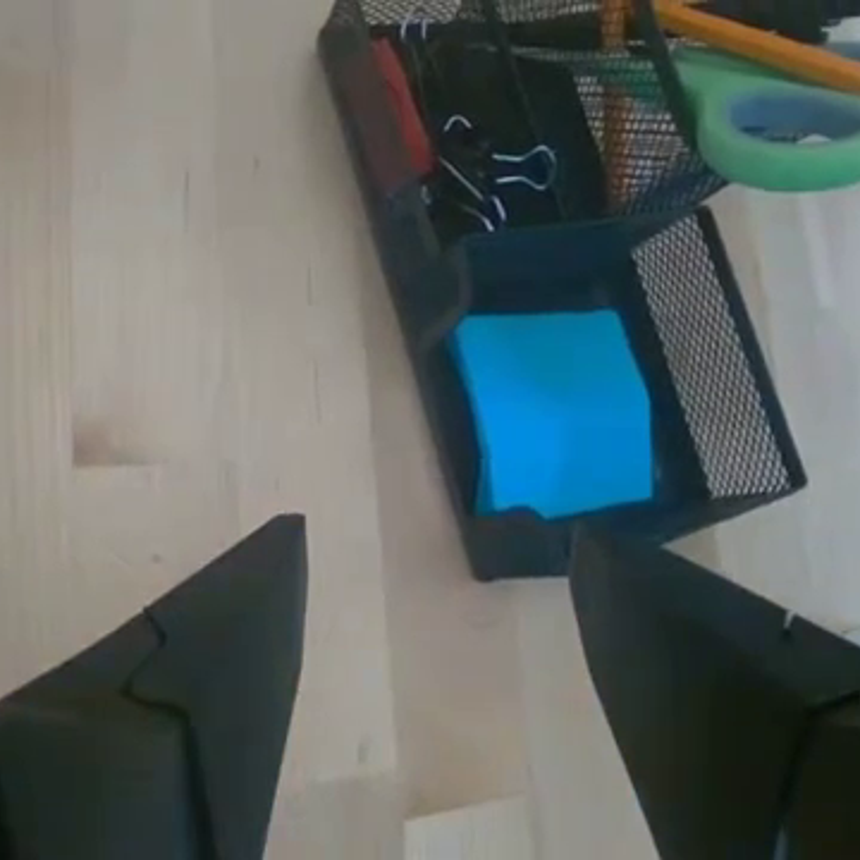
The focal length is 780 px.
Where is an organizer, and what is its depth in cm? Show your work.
Position in the image: (586, 252)
Edge pixels: (395, 303), (707, 212)
Span in pixels = √((707 − 395)² + (303 − 212)²) = 325 px
Real span ≈ 11.9 cm
Depth = focal length × real span ÷ span in pixels = 780 × 11.9 ÷ 325 = 28.6 cm
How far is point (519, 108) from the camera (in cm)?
26.4
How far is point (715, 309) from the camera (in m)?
0.286
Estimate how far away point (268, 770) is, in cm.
8.2
